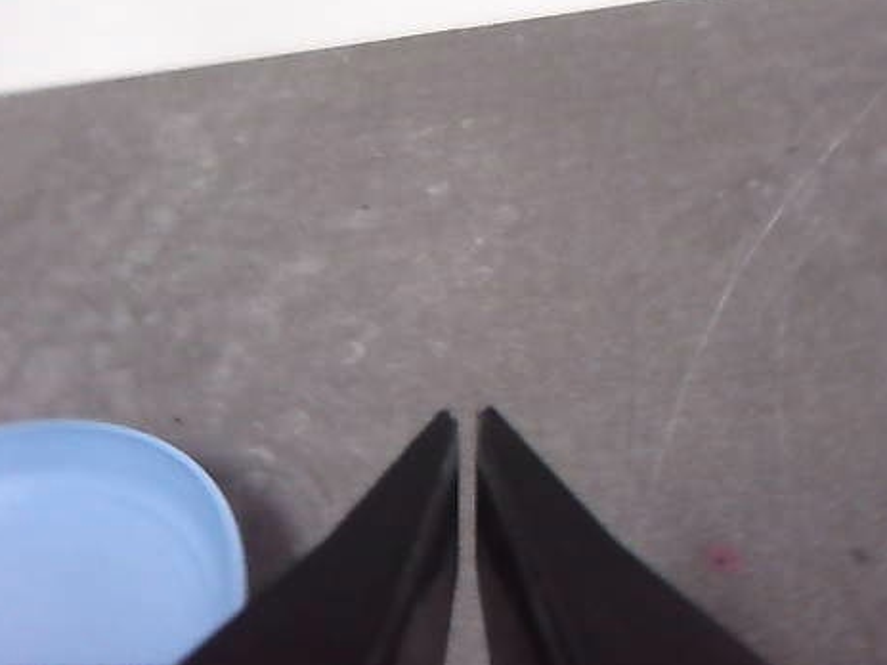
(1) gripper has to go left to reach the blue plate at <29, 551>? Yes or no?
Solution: yes
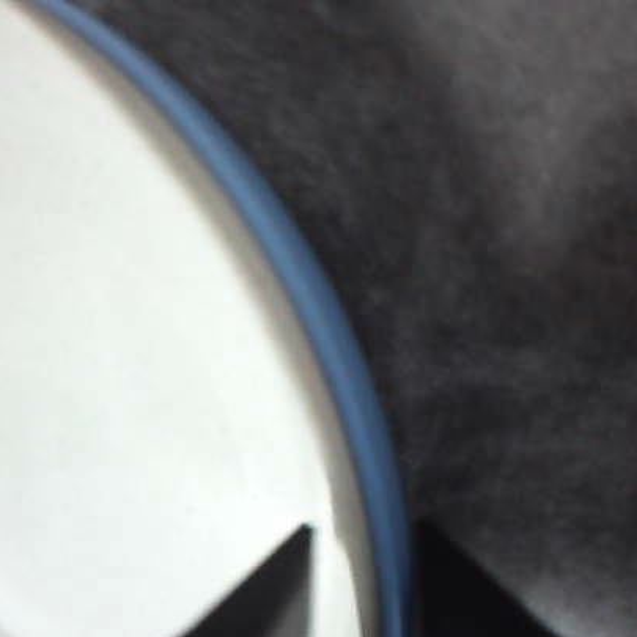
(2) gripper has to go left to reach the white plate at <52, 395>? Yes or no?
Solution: yes
